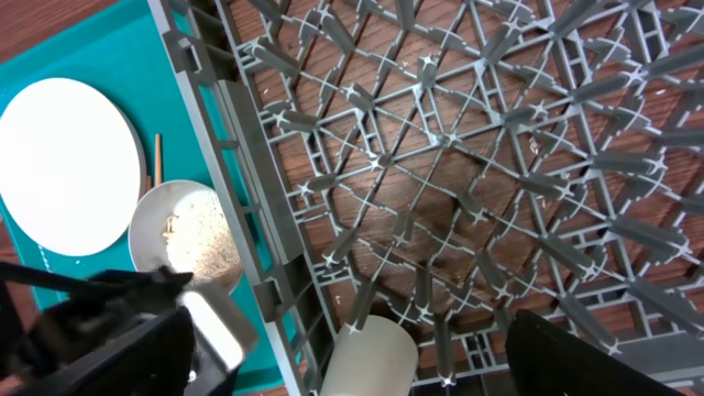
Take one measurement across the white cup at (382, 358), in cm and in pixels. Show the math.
Real span: about 7.3 cm
Endpoints: (335, 344), (416, 369)
Span in the image = sqrt((416 - 335)^2 + (369 - 344)^2) = 85 px
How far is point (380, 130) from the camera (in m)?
0.318
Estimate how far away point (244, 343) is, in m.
0.162
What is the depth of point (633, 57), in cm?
27.0
